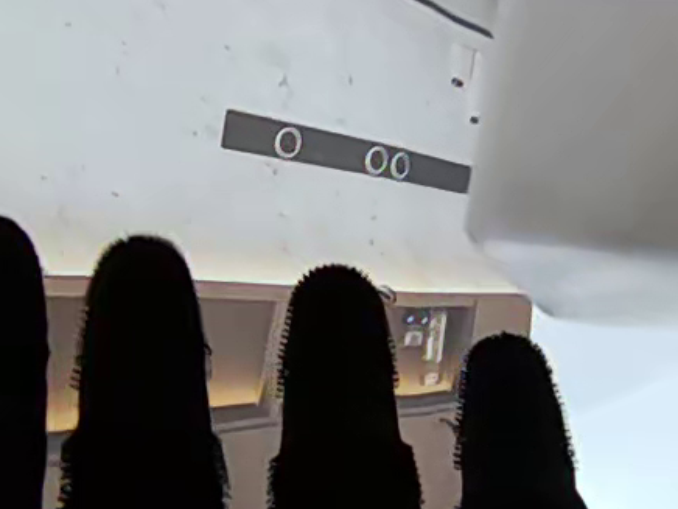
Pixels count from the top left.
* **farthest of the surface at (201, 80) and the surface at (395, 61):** surface at (395, 61)
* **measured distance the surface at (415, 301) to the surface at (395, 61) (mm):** 269
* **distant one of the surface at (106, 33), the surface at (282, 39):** surface at (282, 39)
